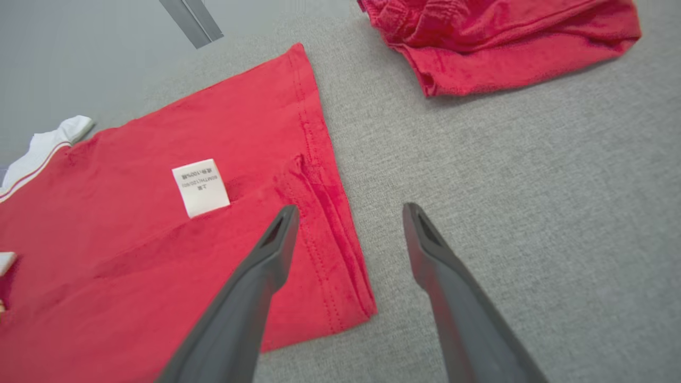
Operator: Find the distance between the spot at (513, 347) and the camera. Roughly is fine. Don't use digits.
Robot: Six centimetres
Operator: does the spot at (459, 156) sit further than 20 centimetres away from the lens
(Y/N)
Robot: N
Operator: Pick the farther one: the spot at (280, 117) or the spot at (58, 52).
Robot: The spot at (58, 52)
